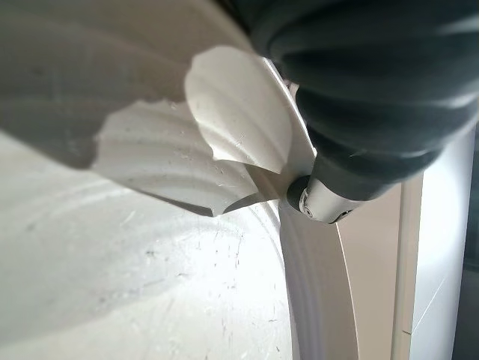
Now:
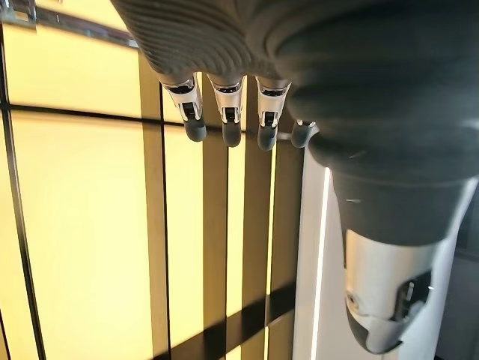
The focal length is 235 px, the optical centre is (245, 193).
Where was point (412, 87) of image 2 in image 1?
on the gripper
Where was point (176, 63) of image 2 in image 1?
moved
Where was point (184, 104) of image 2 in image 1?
moved
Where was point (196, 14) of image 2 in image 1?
moved
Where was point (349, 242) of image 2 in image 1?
on the gripper
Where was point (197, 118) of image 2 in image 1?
moved
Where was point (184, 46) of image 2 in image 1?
moved
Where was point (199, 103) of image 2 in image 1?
moved
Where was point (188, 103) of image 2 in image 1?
moved
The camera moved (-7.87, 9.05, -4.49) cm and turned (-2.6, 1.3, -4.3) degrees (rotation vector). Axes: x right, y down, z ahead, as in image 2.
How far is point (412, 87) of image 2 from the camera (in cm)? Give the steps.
Same point in image 1: it moves with the camera, so can't triangulate
Estimated depth ≈ 5.0 cm
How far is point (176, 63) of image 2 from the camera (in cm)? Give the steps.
Same point in image 1: it moved, so can't triangulate
Estimated depth ≈ 8.9 cm
